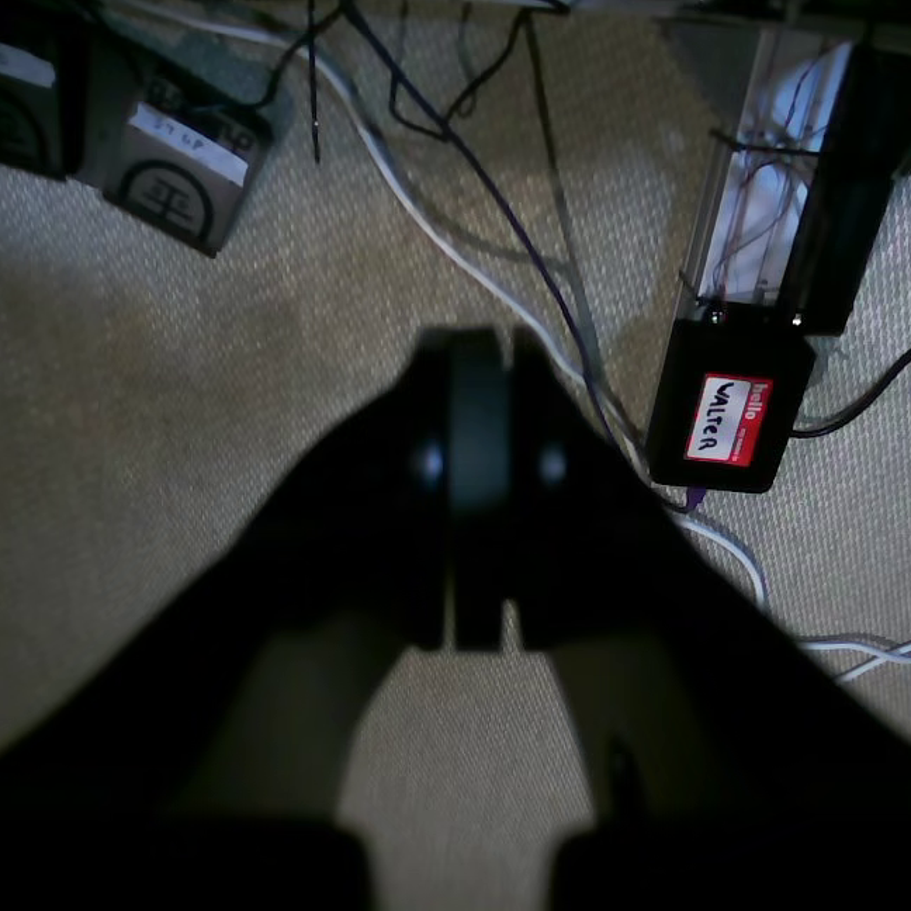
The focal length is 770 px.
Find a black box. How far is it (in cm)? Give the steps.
Position in the image: (727, 408)
Edge pixels: (658, 383), (796, 418)
Size in pixels = √((796 − 658)² + (418 − 383)²) = 142 px
Physical size ≈ 8.7 cm
Depth = focal length × physical size ÷ size in pixels = 770 × 8.7 ÷ 142 = 47.2 cm
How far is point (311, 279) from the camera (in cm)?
49.1
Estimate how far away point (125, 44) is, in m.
0.439
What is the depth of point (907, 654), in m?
0.616
